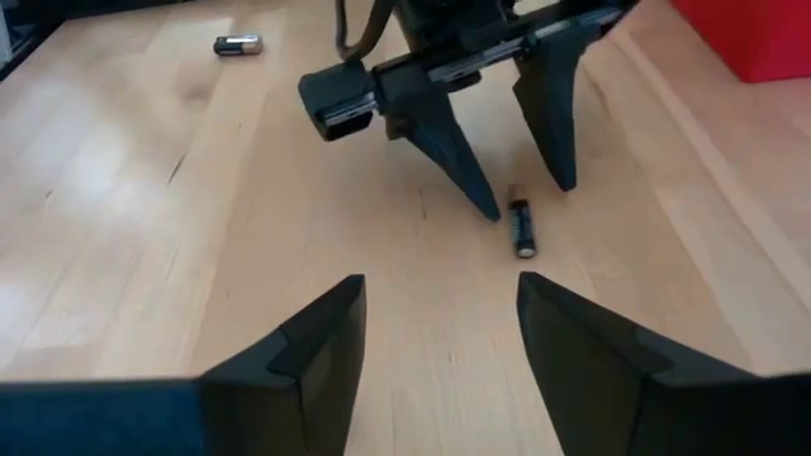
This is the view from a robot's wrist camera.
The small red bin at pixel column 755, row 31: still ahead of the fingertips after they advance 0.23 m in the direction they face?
no
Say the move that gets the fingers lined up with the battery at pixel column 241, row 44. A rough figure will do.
left: 0.16 m, up: 0.08 m
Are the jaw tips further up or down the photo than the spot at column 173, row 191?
down
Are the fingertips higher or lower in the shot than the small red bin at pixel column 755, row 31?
lower
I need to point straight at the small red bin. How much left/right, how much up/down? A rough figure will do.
right: 0.20 m, up: 0.08 m
